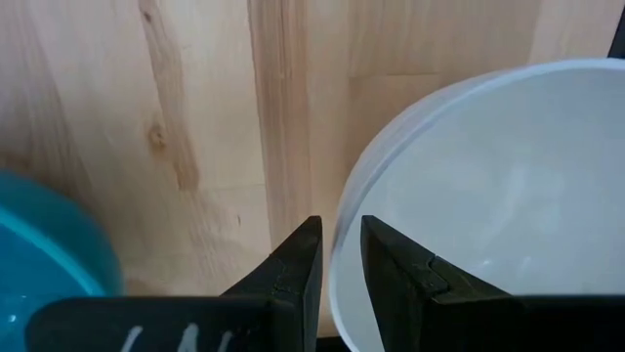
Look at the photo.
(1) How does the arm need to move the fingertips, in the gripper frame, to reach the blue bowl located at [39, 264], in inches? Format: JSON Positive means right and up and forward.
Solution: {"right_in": -5.9, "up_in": -1.6, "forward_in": 1.5}
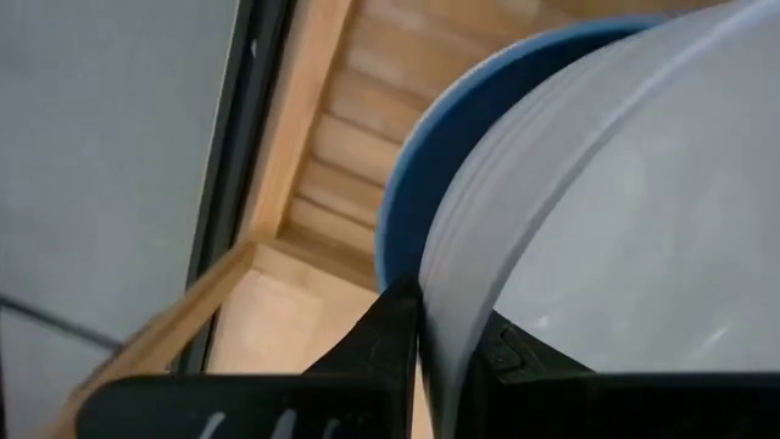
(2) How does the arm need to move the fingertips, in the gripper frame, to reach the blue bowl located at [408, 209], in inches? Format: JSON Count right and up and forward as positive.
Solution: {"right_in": -0.2, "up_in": 0.3, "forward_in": 1.9}
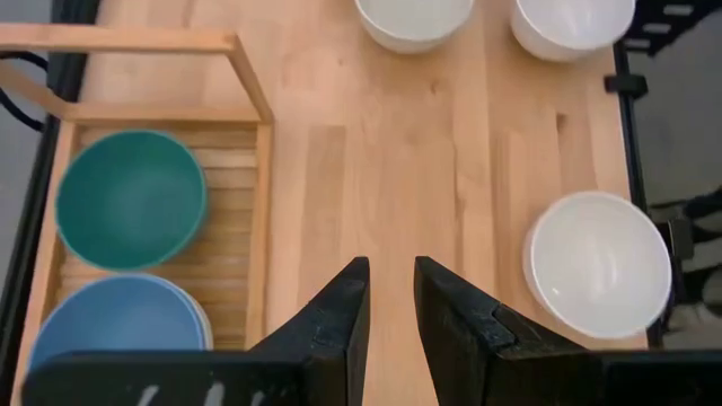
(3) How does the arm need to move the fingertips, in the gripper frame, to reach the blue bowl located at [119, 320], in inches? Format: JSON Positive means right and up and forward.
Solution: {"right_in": -10.3, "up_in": -7.2, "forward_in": 8.3}
